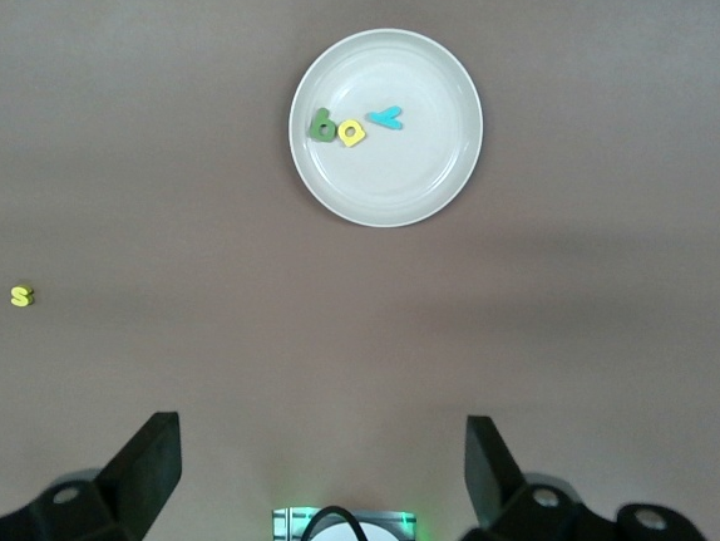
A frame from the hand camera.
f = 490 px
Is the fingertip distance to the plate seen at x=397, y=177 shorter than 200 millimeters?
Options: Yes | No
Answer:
No
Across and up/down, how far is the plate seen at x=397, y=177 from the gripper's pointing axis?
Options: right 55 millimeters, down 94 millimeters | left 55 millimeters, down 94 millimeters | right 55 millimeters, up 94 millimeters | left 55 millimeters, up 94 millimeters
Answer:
right 55 millimeters, up 94 millimeters
